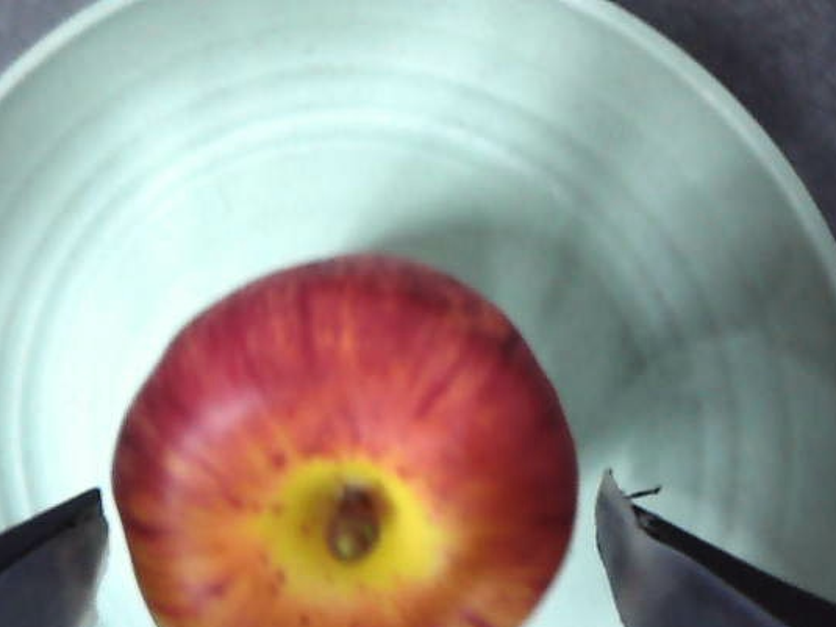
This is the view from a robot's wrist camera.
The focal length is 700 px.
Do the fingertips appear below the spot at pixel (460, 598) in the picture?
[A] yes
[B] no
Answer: B
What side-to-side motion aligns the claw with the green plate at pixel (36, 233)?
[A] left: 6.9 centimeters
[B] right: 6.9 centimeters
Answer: A
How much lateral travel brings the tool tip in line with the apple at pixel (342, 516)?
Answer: left: 0.2 centimeters
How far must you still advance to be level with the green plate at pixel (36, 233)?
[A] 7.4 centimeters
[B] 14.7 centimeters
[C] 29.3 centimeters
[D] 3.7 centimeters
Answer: D
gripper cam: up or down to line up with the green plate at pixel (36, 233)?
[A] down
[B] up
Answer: B
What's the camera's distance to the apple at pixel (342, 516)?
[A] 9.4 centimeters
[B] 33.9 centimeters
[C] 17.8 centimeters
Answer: A
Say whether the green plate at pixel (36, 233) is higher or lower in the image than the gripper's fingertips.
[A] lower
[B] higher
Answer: B
